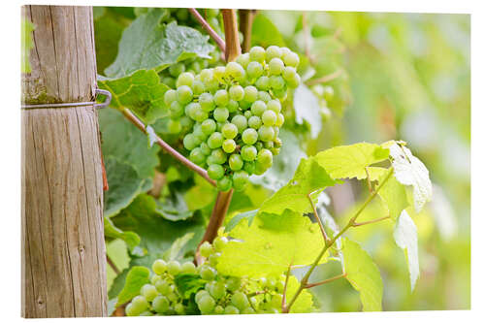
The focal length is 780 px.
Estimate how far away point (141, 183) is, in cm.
93.0
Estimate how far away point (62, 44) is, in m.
0.742
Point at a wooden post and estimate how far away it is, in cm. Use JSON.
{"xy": [62, 169], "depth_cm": 74.6}
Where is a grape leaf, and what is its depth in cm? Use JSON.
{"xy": [271, 245], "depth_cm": 78.6}
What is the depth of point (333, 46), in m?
1.159
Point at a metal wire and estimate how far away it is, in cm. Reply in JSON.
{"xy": [76, 103], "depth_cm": 74.9}
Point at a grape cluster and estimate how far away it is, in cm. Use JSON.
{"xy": [210, 289], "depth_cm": 78.3}
